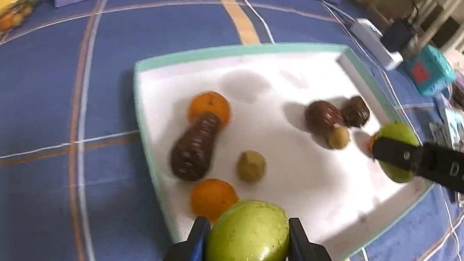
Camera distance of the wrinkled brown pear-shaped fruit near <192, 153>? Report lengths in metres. 0.168 metres
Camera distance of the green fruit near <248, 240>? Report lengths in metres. 0.091 metres
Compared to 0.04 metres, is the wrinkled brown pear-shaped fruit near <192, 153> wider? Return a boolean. false
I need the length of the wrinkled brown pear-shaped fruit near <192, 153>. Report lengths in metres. 0.049 metres
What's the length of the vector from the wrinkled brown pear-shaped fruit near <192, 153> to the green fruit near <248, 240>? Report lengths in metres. 0.094 metres
